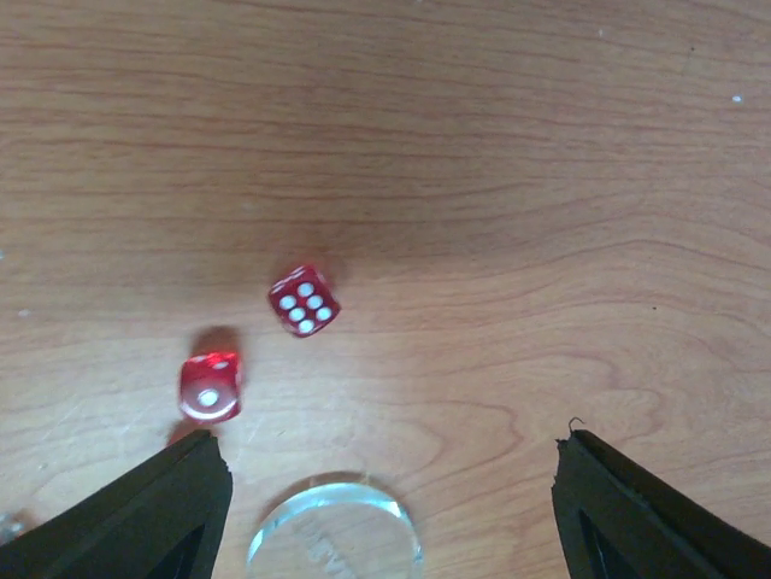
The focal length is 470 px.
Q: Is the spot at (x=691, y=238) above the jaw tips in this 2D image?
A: yes
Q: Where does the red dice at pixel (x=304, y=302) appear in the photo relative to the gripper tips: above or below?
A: above
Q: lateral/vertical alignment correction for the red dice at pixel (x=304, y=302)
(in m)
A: 0.024 meters to the left / 0.013 meters up
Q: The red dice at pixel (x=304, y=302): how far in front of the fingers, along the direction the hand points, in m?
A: 0.042 meters
